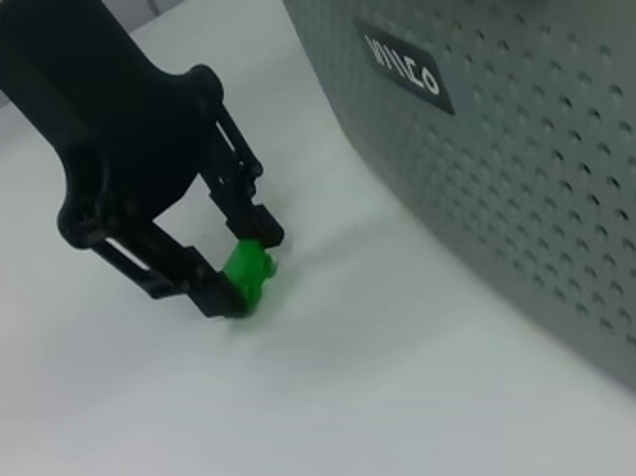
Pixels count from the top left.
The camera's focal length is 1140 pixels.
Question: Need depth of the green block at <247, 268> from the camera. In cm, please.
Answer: about 45.6 centimetres

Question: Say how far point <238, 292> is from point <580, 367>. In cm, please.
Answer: about 14.2 centimetres

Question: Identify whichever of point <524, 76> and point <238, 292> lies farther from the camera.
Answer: point <238, 292>

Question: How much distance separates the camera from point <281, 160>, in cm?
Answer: about 53.3 centimetres

